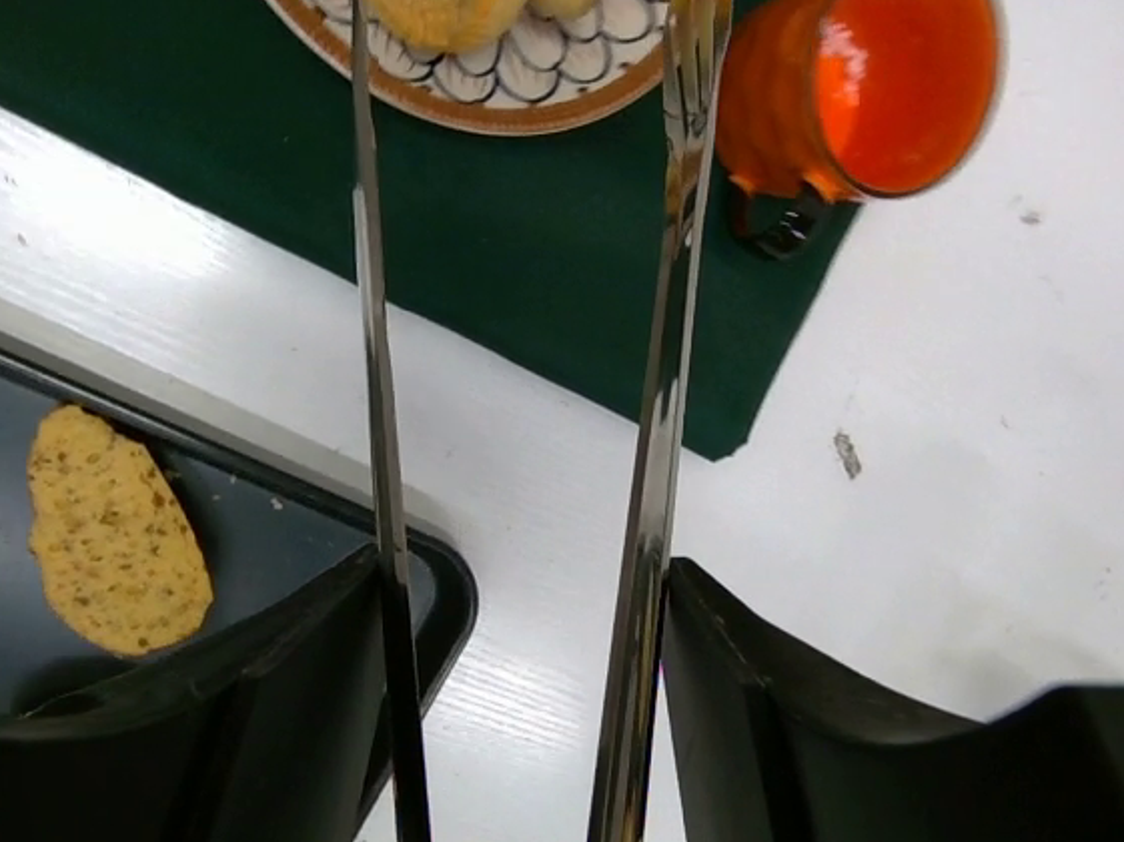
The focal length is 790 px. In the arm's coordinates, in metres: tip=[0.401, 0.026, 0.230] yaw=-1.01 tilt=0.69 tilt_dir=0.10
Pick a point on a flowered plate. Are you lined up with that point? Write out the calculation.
Flowered plate: at (557, 75)
Spot straight below the gripper: (371, 390)
Offset right in the picture ≈ 0.075 m
Offset up in the picture ≈ 0.127 m
Picture right, in the arm's axes = (cos(yaw), sin(yaw)) = (cos(-1.01), sin(-1.01)) = (0.532, -0.847)
Picture up, in the arm's axes = (-sin(yaw), cos(yaw)) = (0.847, 0.532)
Move = offset right × picture right + offset up × picture up = 0.075 × (0.532, -0.847) + 0.127 × (0.847, 0.532) = (0.147, 0.004) m
Goal = tip + move = (0.401, 0.026) + (0.147, 0.004) = (0.548, 0.030) m
Length of the move = √(0.147² + 0.004²) = 0.147 m
Lined up (within 0.02 m)? 0.147 ≥ 0.02, so no
